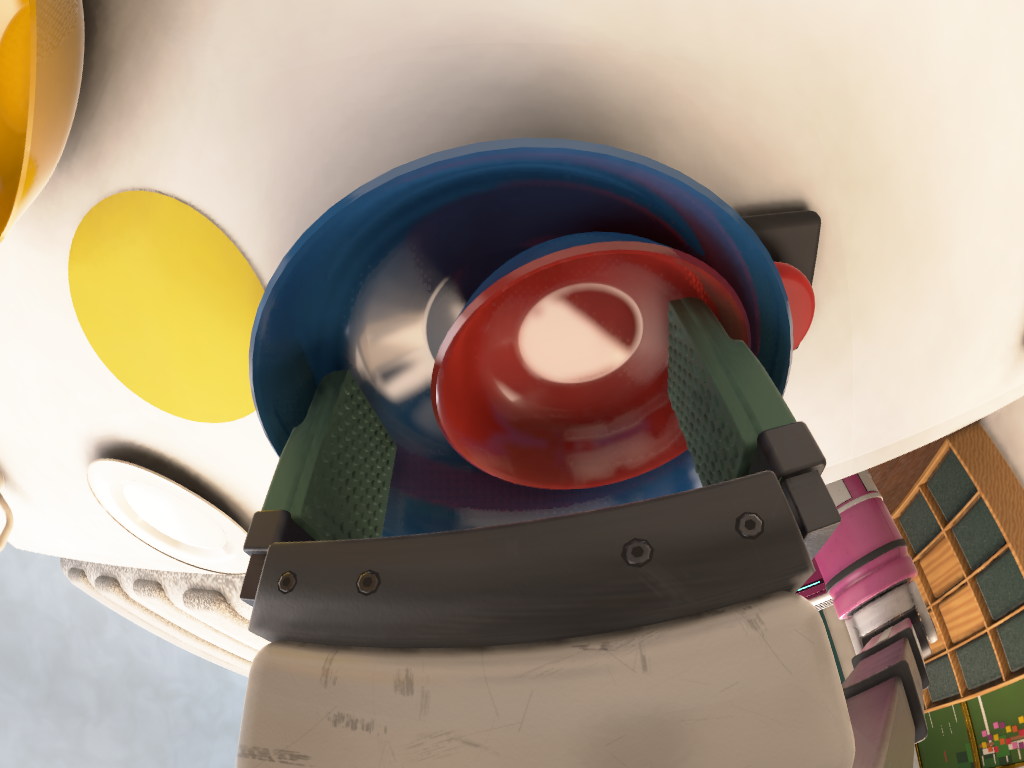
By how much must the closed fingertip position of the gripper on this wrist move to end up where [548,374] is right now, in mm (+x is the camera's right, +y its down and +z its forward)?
(11, -3, 16)

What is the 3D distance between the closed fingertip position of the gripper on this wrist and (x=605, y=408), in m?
0.042

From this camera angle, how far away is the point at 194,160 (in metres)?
0.102

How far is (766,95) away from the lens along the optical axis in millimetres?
99

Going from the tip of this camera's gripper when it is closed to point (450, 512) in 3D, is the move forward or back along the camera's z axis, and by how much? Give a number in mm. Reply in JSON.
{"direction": "forward", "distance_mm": 34}

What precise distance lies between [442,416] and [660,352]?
0.075 m

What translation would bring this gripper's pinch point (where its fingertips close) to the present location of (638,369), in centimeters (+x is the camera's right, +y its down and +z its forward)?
(4.3, -0.4, 1.5)

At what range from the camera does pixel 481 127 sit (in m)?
0.109

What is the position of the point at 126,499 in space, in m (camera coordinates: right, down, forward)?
(-0.286, 0.086, 0.225)

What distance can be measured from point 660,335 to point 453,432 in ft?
0.240

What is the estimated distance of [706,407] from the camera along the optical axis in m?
0.094

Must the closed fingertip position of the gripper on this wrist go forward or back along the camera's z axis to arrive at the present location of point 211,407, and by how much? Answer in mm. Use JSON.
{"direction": "forward", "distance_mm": 42}

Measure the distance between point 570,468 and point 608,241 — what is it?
8.7 cm

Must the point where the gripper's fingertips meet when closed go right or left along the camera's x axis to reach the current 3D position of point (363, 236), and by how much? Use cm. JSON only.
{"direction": "left", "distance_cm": 3.9}

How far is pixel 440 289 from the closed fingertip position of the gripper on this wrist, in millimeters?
39

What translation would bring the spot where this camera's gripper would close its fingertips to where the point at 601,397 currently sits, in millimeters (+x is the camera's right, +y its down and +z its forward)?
(31, 5, 22)

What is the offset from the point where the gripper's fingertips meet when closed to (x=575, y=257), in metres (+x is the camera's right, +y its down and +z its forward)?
(0.012, -0.026, -0.043)

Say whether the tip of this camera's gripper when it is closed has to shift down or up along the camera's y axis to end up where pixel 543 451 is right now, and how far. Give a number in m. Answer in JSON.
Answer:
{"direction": "down", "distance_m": 0.024}

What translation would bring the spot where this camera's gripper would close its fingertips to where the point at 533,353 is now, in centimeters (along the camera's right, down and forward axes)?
(0.6, -0.9, 1.0)

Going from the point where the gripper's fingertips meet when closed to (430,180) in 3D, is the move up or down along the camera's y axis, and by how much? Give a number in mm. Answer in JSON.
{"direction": "up", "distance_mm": 42}
